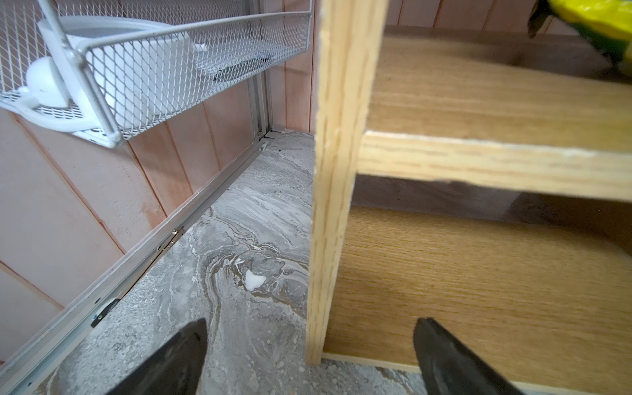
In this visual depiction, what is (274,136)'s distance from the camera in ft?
1.471

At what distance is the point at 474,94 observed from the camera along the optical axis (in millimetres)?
76

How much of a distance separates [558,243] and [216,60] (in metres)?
0.377

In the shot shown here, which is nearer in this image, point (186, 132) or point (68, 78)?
point (68, 78)

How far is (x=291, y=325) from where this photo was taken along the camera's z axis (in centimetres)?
18.7

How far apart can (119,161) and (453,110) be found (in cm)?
31.8

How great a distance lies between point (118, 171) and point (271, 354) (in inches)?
9.90

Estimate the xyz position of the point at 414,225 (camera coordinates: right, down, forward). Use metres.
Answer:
(0.113, 0.024, 0.240)

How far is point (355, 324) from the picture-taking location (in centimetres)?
16.9

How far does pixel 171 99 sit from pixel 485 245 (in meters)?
0.306

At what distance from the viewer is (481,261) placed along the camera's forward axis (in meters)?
0.209

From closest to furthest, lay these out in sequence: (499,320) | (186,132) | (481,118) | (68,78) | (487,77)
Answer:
1. (481,118)
2. (487,77)
3. (68,78)
4. (499,320)
5. (186,132)

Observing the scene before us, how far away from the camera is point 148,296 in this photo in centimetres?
20.5

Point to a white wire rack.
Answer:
[170,68]

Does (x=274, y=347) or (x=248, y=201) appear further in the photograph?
(x=248, y=201)

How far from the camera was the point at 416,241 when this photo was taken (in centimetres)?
22.4

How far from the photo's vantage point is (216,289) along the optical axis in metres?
0.209

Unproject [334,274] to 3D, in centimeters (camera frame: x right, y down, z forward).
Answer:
(0.9, 2.6, 8.6)
